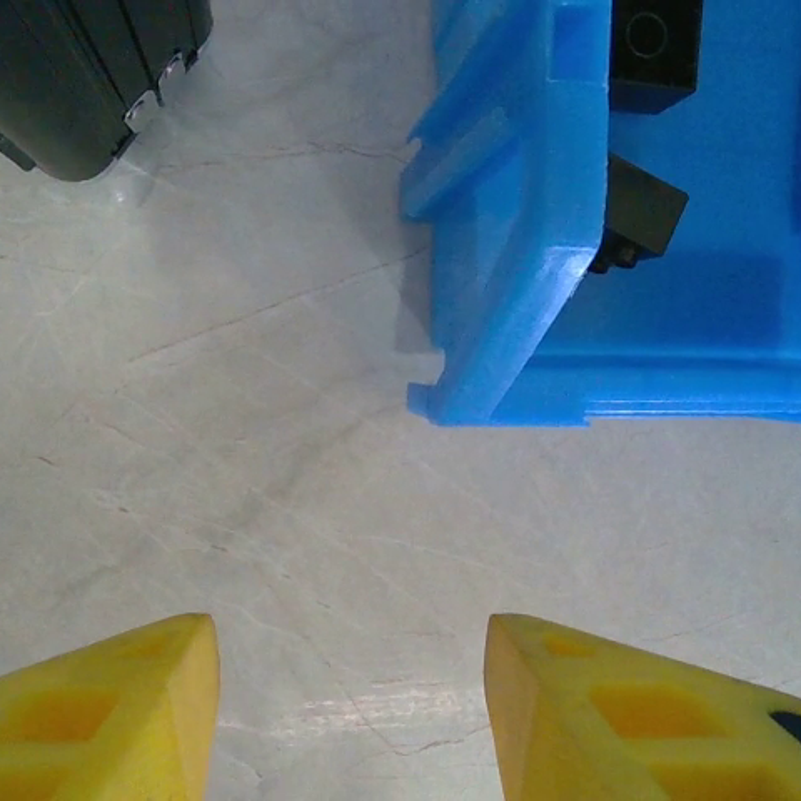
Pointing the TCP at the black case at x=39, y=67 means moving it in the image up.
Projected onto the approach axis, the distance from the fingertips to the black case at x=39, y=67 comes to 0.067 meters.
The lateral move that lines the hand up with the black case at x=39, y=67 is 0.057 meters to the left.
